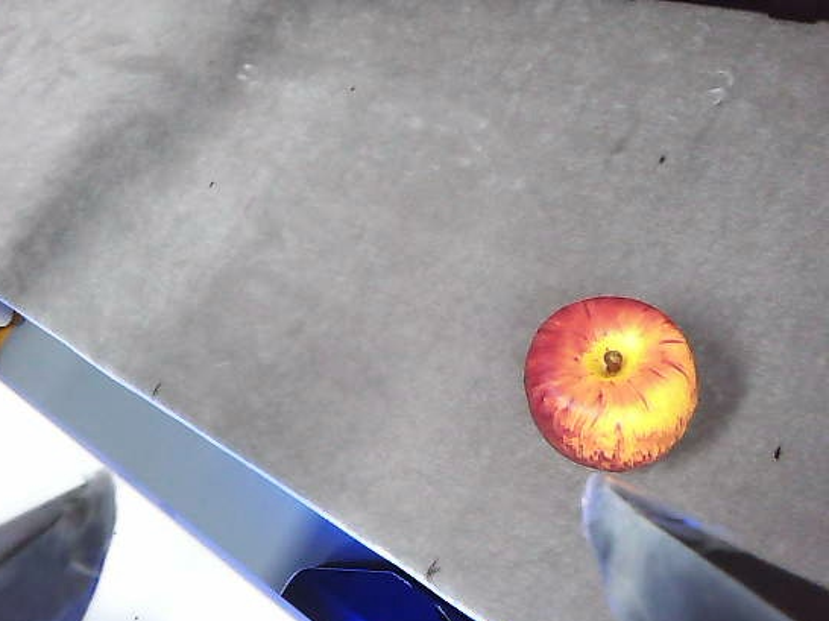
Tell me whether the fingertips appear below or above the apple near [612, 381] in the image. below
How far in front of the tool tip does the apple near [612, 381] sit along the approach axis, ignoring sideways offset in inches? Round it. ~5 inches
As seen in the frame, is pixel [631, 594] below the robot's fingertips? yes
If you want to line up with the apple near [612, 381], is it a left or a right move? right
